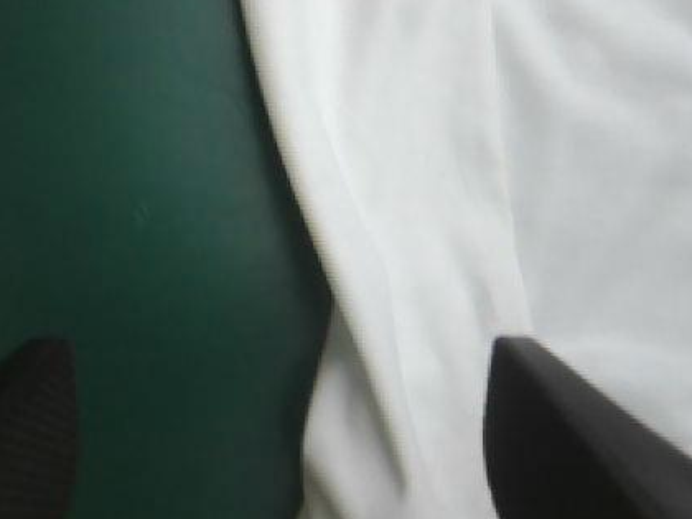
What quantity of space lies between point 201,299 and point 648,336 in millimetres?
145

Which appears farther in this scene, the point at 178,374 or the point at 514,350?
the point at 178,374

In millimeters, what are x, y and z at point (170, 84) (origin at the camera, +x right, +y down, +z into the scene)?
(-54, -54, 245)

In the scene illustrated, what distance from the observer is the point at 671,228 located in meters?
0.279

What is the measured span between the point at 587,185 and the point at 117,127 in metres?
0.152

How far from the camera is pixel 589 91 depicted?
0.889 feet

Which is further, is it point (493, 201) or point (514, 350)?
point (493, 201)

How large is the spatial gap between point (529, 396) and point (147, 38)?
18.1cm

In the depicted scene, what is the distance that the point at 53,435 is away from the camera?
4.24 inches

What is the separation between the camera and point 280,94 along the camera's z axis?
0.777 feet

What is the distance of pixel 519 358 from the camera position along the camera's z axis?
4.38 inches

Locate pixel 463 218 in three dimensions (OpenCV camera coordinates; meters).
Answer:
(0.037, -0.013, 0.263)

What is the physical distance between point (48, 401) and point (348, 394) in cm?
14.5

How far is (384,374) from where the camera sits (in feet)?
0.783

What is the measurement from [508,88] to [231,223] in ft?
0.327

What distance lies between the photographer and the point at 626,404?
277 mm

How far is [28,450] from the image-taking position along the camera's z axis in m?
0.099

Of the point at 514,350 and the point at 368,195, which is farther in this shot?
the point at 368,195

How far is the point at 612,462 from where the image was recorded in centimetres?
8.8

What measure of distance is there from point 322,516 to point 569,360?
93 mm

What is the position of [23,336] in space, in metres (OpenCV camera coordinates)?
(-0.096, 0.023, 0.239)
